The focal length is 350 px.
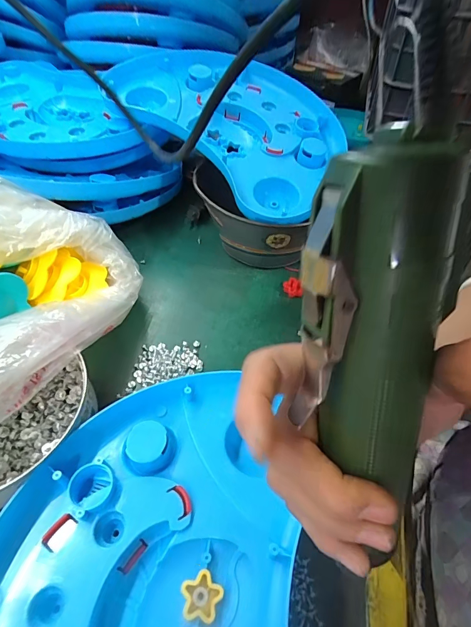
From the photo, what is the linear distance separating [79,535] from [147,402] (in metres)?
0.10

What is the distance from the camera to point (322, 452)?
0.495 feet

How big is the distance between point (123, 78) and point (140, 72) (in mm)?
28

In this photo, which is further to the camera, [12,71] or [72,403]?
[12,71]

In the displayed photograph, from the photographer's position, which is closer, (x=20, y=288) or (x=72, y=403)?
(x=72, y=403)

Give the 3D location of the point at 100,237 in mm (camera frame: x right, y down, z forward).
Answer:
(-153, -86, 396)

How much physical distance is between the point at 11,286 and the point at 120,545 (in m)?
0.26

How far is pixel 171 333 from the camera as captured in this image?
394mm

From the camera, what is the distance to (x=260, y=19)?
0.57 metres

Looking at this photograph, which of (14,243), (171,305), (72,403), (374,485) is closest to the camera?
(374,485)

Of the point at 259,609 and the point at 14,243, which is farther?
the point at 14,243

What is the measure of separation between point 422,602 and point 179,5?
2.375 feet

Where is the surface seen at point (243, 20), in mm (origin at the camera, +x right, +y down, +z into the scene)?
(14, -469, 560)

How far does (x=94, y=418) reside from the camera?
278 mm

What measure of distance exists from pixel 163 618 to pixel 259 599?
0.06m

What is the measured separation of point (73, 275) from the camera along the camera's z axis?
38.6cm

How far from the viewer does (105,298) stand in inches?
14.02

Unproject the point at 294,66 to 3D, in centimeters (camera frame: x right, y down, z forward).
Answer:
(12.0, -49.9, 70.8)

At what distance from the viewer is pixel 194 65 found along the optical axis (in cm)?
48.1

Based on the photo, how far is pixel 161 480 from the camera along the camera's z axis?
0.26 meters

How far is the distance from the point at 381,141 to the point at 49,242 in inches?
21.37

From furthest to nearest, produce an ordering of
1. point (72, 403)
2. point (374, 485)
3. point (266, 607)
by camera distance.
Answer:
1. point (72, 403)
2. point (266, 607)
3. point (374, 485)

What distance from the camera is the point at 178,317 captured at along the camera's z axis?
41.2cm
